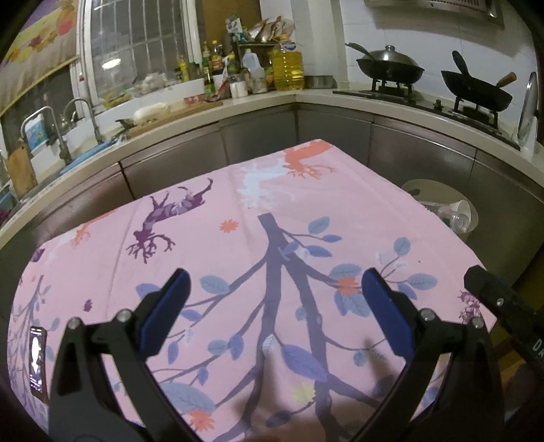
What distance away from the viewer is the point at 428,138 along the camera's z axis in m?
0.47

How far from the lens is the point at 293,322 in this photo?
20.4cm

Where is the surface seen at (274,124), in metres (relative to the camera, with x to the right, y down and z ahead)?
(-0.005, -0.378, 0.822)

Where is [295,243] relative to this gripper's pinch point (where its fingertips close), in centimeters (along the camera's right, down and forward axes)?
(2.8, 0.4, 15.8)

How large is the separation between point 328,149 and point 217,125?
1.348ft

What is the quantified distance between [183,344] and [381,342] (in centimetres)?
21.6

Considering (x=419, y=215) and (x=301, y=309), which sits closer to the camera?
(x=301, y=309)

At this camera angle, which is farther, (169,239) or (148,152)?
(148,152)

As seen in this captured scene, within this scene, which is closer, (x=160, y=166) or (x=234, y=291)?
(x=234, y=291)

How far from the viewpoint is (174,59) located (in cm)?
90.3

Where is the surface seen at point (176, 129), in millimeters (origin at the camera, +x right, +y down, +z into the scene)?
(-316, -276, 580)

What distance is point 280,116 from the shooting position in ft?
2.71

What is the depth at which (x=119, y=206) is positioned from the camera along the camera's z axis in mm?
548

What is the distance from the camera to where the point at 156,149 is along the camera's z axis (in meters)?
0.57

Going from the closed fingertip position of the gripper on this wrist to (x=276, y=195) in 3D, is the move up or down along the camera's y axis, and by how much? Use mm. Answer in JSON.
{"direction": "up", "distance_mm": 70}

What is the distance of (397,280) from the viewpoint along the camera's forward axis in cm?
22.2

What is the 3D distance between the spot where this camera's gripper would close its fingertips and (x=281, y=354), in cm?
11.5

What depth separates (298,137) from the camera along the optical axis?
0.93 metres

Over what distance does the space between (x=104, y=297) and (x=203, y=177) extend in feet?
1.14

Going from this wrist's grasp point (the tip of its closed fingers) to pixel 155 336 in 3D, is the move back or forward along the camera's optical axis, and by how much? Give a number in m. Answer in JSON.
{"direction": "back", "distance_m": 0.066}

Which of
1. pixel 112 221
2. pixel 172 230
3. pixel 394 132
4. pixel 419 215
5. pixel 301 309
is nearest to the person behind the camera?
pixel 301 309

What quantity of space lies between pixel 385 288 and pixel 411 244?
0.754ft

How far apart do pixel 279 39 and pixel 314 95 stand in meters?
0.49

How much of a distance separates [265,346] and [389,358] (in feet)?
0.43

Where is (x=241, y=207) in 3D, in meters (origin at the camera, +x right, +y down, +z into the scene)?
(-0.059, -0.013, 0.364)

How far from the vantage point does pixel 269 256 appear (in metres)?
0.27

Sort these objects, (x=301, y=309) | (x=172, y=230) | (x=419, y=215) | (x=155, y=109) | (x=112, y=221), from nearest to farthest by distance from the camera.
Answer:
(x=301, y=309)
(x=419, y=215)
(x=172, y=230)
(x=112, y=221)
(x=155, y=109)
